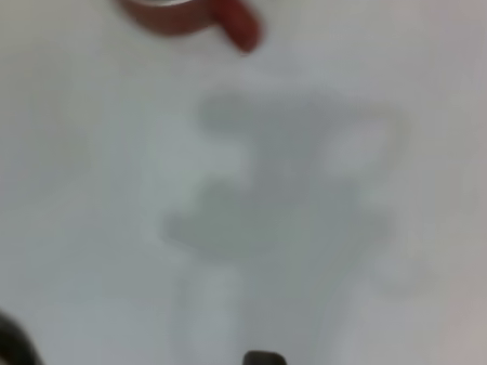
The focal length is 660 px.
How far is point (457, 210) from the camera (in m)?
0.484
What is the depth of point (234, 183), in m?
0.492
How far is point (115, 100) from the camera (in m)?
0.490
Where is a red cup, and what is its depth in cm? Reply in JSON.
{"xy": [215, 4], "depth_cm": 40.2}
